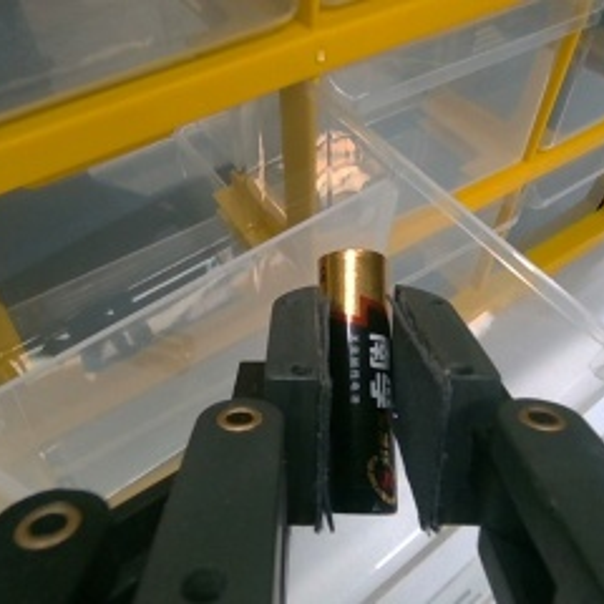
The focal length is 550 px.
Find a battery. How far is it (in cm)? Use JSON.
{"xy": [348, 268], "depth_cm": 9.7}
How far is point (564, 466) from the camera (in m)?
0.061
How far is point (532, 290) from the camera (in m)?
0.115
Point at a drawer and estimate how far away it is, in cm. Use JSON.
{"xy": [33, 419], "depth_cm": 11.2}
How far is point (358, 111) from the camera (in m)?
0.157
